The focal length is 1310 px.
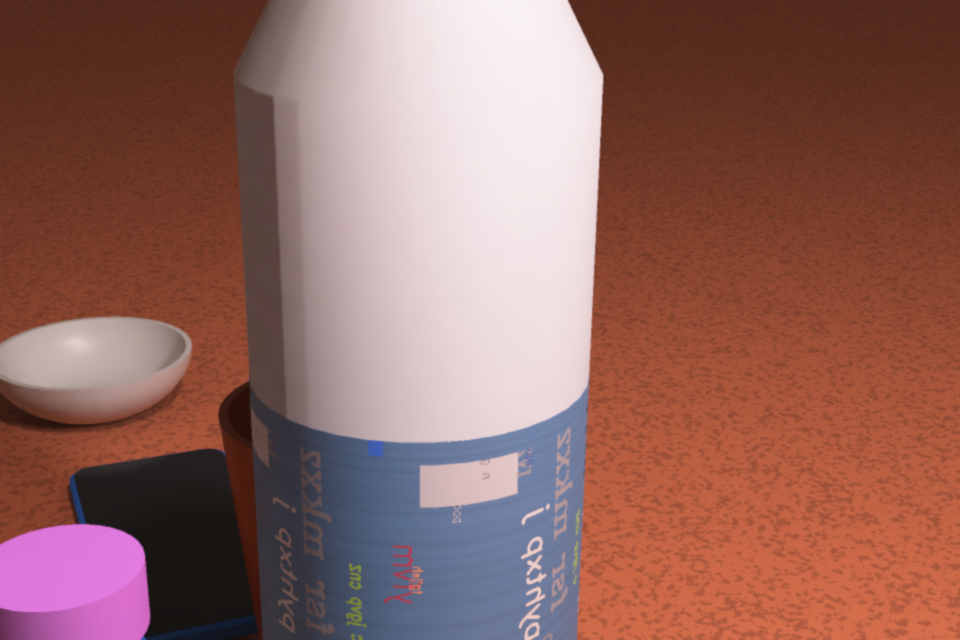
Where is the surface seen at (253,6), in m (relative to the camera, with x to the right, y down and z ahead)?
(-0.383, -0.529, 2.206)

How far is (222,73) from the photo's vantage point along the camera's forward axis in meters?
1.609

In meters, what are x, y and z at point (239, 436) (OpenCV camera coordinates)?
(-0.075, 0.036, 0.409)

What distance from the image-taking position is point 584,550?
1.825 feet

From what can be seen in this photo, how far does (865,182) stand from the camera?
1.150 meters

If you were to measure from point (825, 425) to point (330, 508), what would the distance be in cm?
42.4

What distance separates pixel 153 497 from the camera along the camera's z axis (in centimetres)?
57.7

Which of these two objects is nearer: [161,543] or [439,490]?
[439,490]

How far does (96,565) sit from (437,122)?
0.112 meters

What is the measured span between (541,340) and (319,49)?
0.083 metres

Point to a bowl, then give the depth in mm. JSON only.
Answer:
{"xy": [93, 365], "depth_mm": 716}

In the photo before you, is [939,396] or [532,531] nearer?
[532,531]

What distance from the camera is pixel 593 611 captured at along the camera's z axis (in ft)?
1.683

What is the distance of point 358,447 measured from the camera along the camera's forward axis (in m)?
0.302

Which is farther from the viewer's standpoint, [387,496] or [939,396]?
[939,396]

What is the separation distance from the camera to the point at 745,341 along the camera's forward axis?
787 millimetres

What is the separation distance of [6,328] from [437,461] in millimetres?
562

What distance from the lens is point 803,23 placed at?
2104 mm
